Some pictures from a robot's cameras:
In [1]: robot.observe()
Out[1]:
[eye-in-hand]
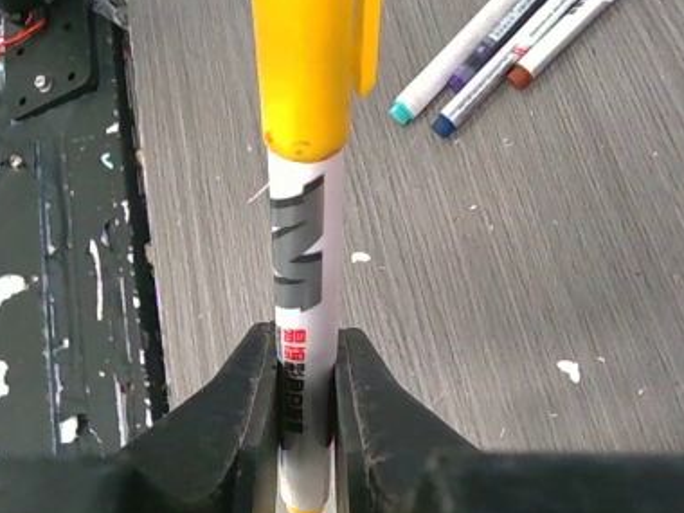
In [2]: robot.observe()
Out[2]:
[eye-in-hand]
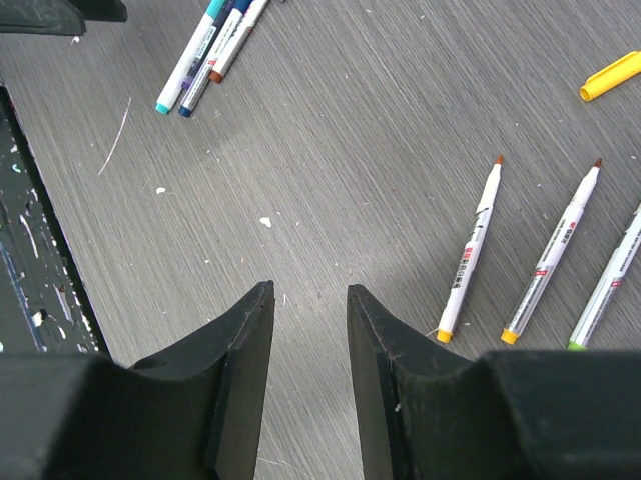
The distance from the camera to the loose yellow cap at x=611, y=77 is 0.251 m.
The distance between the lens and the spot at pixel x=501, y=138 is 0.276 m.
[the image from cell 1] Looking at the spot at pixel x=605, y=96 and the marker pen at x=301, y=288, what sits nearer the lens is the marker pen at x=301, y=288.
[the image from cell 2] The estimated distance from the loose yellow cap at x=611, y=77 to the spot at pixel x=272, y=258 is 0.264 m.
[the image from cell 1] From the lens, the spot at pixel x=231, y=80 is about 0.398 m away.
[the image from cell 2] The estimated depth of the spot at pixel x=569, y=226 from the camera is 0.253 m.
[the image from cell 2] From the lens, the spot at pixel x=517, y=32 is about 0.276 m away.
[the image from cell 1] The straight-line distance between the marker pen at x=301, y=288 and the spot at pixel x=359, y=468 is 0.033 m.
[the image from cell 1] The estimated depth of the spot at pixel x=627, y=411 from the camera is 0.276 m.
